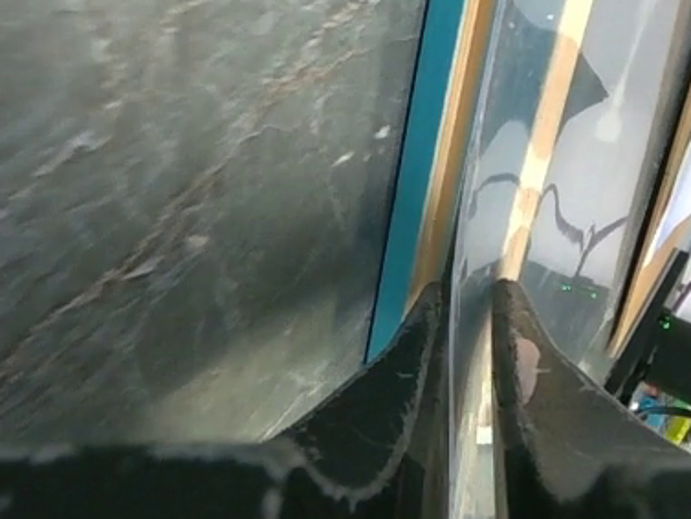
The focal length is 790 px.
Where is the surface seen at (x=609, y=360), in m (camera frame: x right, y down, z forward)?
(0.177, 0.068, 0.518)

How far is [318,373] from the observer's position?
14.7 centimetres

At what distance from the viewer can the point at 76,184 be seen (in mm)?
83

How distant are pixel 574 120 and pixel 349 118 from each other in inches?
4.57

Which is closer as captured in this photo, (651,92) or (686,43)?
(651,92)

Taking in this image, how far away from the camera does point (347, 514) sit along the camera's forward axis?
0.046 meters

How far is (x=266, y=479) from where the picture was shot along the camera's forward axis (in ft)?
0.115

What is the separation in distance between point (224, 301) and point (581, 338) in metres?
0.295

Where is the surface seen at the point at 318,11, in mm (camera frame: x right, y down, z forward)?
(-3, -32, 101)

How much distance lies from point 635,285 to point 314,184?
1.223 feet

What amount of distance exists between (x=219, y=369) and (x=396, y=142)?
0.047 meters

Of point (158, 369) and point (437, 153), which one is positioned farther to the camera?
point (437, 153)

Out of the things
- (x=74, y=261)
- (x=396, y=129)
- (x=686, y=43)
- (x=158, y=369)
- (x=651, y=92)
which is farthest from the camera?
(x=686, y=43)

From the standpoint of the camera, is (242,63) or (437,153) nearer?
(242,63)

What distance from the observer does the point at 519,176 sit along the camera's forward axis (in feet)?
0.606

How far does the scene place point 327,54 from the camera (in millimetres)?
107

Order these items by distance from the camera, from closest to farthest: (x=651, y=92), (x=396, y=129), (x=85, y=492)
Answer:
(x=85, y=492)
(x=396, y=129)
(x=651, y=92)

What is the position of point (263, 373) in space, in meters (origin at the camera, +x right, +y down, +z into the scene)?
(-0.012, 0.018, 0.131)

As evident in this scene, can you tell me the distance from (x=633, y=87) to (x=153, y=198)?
21.4 cm

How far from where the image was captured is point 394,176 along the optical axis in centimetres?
14.1

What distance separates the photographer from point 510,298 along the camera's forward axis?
0.128 meters

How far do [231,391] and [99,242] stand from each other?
43mm

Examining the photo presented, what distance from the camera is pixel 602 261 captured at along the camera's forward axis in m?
0.338
